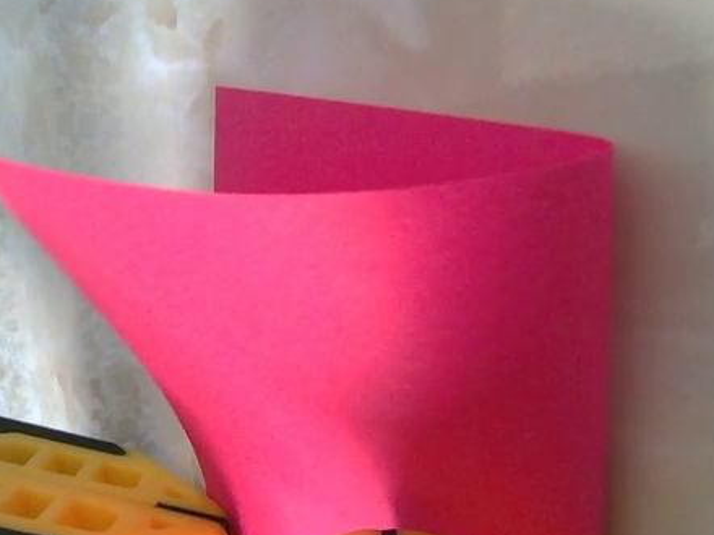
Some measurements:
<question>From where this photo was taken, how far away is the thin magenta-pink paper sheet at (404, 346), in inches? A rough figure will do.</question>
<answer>3 in</answer>
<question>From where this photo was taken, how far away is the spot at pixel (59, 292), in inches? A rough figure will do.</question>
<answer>8 in</answer>
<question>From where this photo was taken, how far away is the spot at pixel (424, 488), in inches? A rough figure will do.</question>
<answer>3 in</answer>
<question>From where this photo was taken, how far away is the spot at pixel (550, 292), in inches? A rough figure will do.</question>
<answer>3 in</answer>
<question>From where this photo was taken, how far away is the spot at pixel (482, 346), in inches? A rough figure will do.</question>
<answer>3 in</answer>
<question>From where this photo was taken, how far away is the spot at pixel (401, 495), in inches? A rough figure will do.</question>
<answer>4 in</answer>
